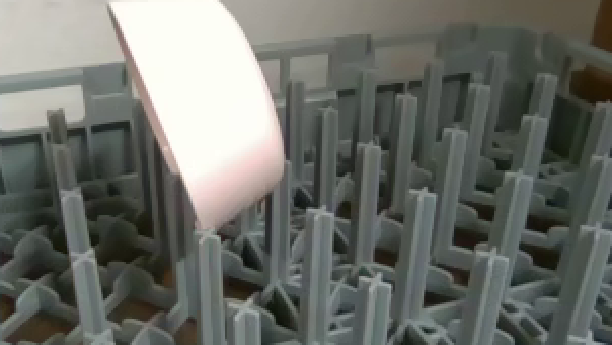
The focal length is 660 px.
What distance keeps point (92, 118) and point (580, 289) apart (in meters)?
0.33

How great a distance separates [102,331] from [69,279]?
0.321ft

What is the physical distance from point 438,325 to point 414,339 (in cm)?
1.8

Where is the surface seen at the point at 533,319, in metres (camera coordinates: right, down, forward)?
(0.120, 0.078, 0.367)

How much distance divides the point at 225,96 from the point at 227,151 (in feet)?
0.07

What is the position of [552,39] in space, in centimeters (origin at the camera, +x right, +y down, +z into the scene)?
(19.1, -10.4, 54.2)

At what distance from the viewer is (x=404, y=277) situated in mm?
360

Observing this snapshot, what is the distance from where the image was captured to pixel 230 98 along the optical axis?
0.894 feet

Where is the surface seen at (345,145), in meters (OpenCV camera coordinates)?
(0.029, -0.021, 0.522)

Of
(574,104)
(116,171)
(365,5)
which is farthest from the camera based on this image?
(365,5)

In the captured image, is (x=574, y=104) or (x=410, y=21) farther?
(x=410, y=21)

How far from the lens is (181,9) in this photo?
0.915 feet

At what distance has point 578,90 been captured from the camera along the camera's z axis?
1.758ft

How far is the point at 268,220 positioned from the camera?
14.81 inches

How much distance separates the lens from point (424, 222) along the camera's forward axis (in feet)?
1.14

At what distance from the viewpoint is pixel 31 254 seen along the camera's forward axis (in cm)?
38.6

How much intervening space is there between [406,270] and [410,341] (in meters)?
0.04

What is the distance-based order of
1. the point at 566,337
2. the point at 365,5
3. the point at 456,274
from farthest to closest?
the point at 365,5 > the point at 456,274 > the point at 566,337

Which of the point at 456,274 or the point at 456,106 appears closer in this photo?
the point at 456,274

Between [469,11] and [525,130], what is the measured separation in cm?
25.0

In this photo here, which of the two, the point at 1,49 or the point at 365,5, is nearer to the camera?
the point at 1,49

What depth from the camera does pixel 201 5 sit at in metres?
0.28

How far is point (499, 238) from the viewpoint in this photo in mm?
391
